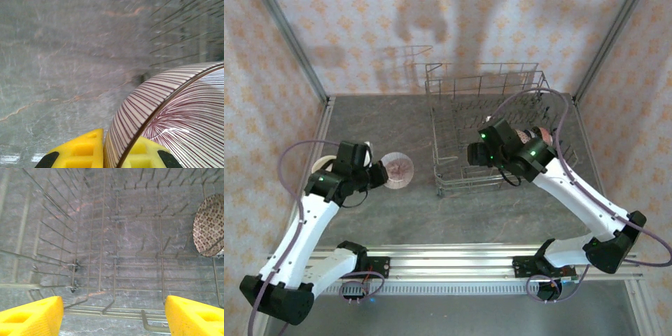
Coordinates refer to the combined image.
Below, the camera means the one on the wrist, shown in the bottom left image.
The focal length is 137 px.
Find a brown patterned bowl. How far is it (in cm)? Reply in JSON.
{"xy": [210, 227], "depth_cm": 30.3}
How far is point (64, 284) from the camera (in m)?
0.370
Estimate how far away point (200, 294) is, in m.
0.314
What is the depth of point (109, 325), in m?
0.327
